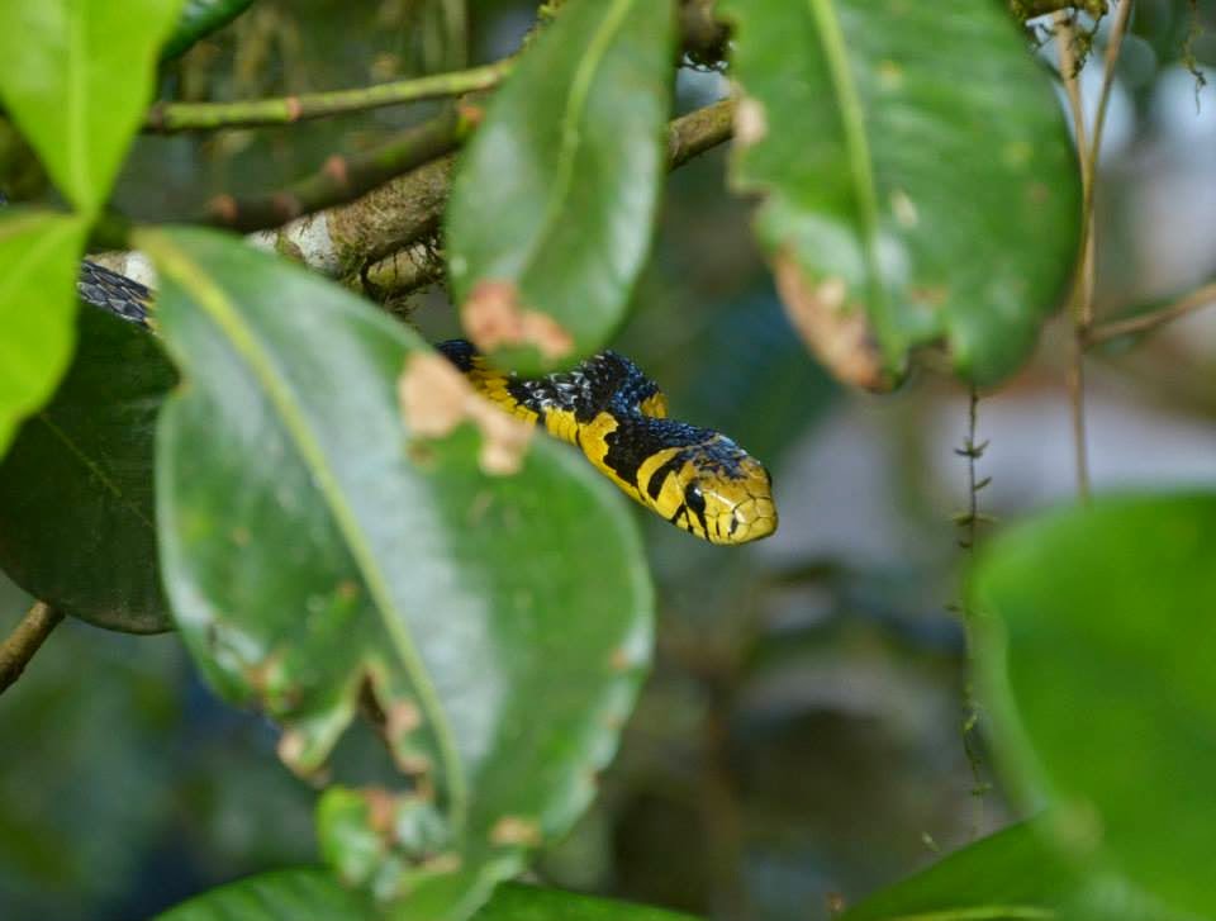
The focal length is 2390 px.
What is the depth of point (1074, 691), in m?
0.487
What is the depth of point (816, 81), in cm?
57.4
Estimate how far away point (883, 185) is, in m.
0.565
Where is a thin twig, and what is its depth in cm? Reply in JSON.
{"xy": [1086, 251], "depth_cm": 90.1}
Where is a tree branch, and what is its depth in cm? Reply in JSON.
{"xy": [424, 202], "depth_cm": 89.0}
